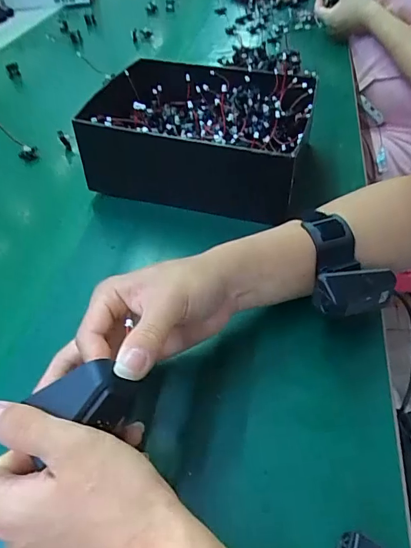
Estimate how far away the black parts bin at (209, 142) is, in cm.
50.6
